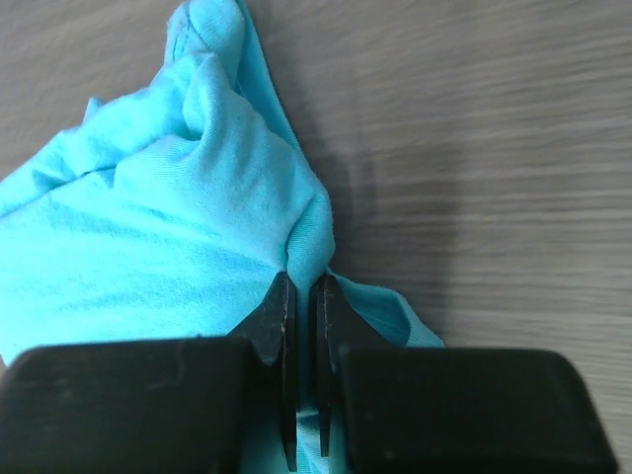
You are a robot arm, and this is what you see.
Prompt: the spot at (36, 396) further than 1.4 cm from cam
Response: Yes.

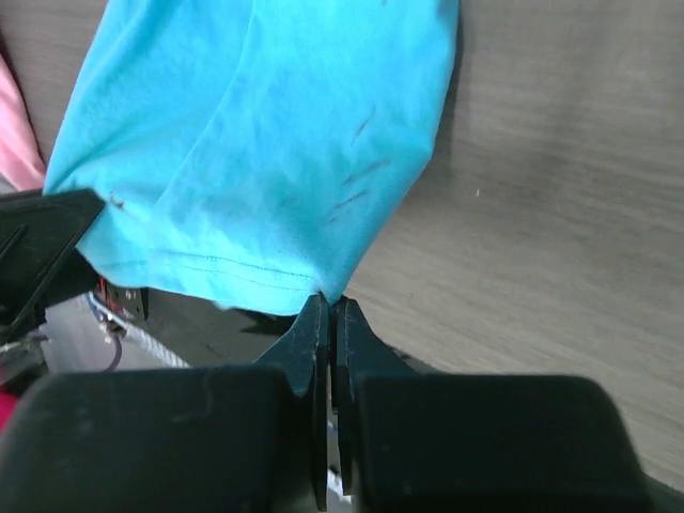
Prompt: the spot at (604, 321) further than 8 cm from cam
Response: Yes.

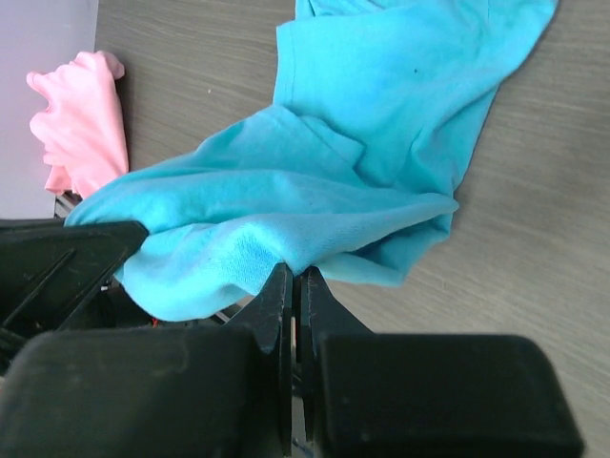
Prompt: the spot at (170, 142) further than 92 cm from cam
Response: No.

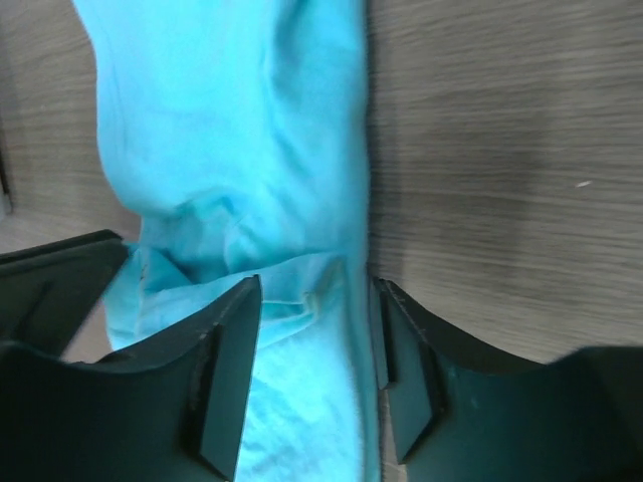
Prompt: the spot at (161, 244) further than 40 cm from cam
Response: No.

